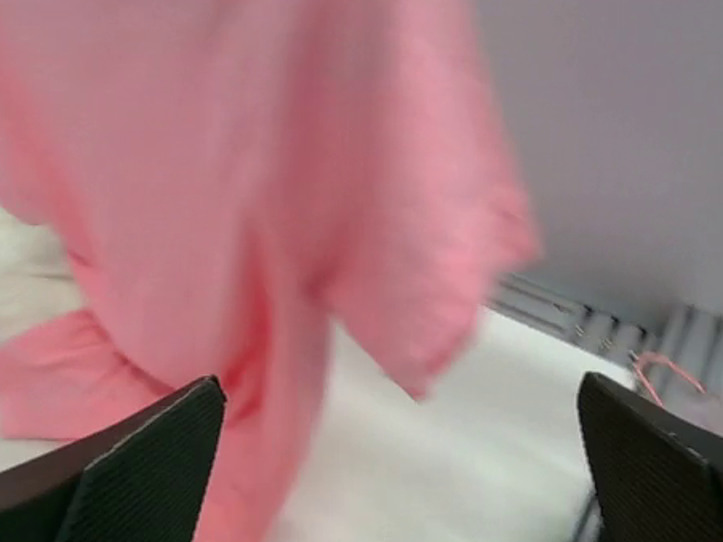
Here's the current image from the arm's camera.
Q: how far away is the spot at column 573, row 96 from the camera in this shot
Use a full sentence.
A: Measured from the camera, the spot at column 573, row 96 is 572 millimeters away.
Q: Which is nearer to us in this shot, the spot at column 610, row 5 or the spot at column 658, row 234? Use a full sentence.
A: Measured from the camera, the closer of the spot at column 610, row 5 and the spot at column 658, row 234 is the spot at column 610, row 5.
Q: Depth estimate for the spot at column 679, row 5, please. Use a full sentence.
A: Judging by eye, the spot at column 679, row 5 is 482 millimeters from the camera.
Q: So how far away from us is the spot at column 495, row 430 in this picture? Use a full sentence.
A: The distance from the camera to the spot at column 495, row 430 is 527 millimeters.
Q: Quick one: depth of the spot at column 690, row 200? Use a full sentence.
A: The camera sees the spot at column 690, row 200 at a depth of 561 millimeters.
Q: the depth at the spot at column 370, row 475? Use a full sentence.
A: Measured from the camera, the spot at column 370, row 475 is 500 millimeters away.
